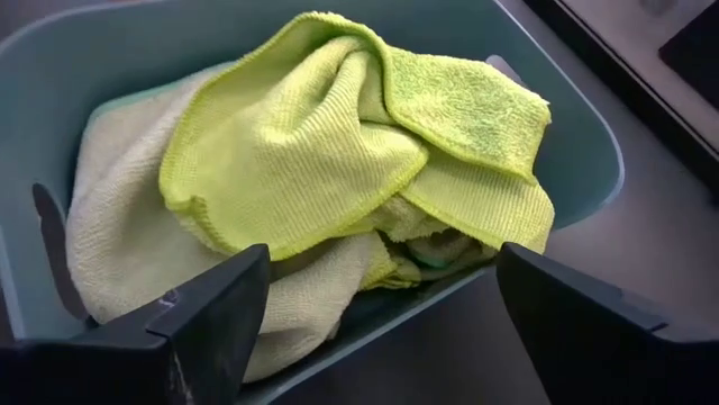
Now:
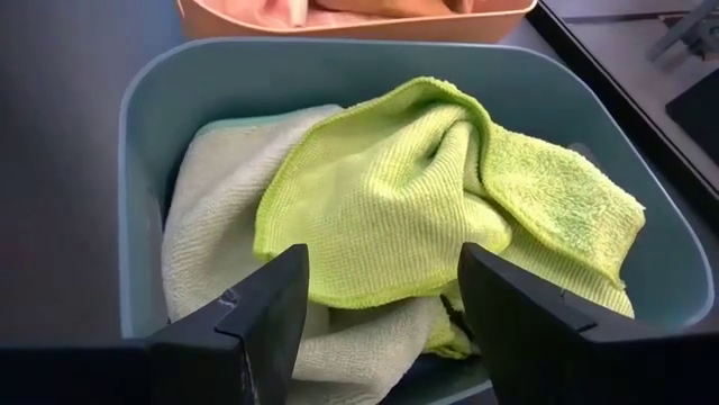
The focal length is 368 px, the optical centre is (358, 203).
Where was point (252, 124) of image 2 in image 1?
[148, 98]
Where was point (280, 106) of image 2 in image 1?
[179, 75]
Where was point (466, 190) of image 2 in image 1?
[372, 121]
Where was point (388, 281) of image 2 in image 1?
[303, 229]
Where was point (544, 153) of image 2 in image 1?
[451, 69]
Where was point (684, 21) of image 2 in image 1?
out of view
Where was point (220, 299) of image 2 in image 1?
on the gripper
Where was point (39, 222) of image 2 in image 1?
out of view
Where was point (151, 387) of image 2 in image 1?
on the gripper
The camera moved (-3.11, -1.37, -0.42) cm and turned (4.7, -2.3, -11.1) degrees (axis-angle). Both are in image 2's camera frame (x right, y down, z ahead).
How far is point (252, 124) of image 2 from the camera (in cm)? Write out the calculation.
In image 1: (148, 98)
Lens distortion: small
With the camera's turn undone = (148, 98) rotated by (-4.7, 2.3, 11.1) degrees = (192, 96)
Shift in x = 192 − 252 = -60 px
Pixels from centre = 192 − 358 = -166 px
Depth = (focal length × move right − pixels from centre × move ahead) / shift = (368 × (-3.11) − (-166) × (-0.42)) / (-60) = (-1144.48 − 69.72) / (-60) = -1214.2 / (-60) = 20.2 cm
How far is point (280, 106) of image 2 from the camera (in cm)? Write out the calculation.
In image 1: (179, 75)
Lens distortion: small
With the camera's turn undone = (179, 75) rotated by (-4.7, 2.3, 11.1) degrees = (225, 81)
Shift in x = 225 − 280 = -55 px
Pixels from centre = 225 − 358 = -133 px
Depth = (focal length × move right − pixels from centre × move ahead) / shift = (368 × (-3.11) − (-133) × (-0.42)) / (-55) = (-1144.48 − 55.86) / (-55) = -1200.34 / (-55) = 21.8 cm
